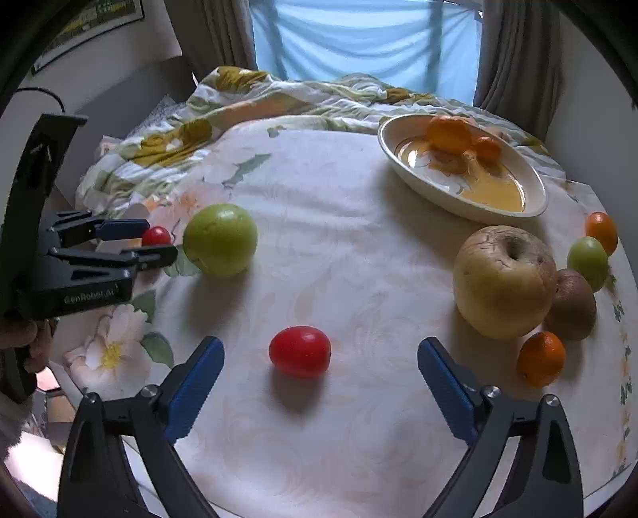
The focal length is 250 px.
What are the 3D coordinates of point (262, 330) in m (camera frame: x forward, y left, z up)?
(0.154, 0.037, -0.038)

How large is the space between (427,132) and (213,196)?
0.833ft

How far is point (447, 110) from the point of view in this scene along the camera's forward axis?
70.4 cm

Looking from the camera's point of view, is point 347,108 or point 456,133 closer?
point 456,133

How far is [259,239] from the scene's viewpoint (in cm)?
19.7

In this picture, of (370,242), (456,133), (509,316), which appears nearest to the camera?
(509,316)

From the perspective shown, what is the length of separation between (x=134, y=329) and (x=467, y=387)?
228mm

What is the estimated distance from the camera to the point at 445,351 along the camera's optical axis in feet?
0.286

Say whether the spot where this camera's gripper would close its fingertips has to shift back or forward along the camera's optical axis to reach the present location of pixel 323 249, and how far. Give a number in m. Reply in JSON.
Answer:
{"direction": "forward", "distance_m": 0.056}

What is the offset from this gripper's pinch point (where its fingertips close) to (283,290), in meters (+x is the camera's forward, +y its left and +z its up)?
(0.040, 0.026, 0.024)

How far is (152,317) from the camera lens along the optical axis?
0.165 meters

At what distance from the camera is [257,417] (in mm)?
123

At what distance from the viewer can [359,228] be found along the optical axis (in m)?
0.193

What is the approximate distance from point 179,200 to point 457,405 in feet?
0.999

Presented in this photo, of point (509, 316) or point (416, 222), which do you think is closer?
point (509, 316)

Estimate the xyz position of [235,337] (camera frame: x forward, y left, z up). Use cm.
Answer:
(15.3, 5.6, -4.3)

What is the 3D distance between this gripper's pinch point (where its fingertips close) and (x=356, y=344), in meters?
0.027

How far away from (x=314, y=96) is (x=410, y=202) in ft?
2.541

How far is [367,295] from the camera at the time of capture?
6.34 inches

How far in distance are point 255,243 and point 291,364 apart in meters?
0.091

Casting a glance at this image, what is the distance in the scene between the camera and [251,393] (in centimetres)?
13.2

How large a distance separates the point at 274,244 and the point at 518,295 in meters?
0.171

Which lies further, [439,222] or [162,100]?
[162,100]

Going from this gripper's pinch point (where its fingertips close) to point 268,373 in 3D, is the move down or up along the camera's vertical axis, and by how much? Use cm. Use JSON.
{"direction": "down", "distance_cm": 2.5}

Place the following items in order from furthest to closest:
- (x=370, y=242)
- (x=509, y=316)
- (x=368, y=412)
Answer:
(x=370, y=242), (x=368, y=412), (x=509, y=316)

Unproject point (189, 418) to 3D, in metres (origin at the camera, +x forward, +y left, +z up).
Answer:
(0.066, 0.046, -0.052)

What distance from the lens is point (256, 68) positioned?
1031mm
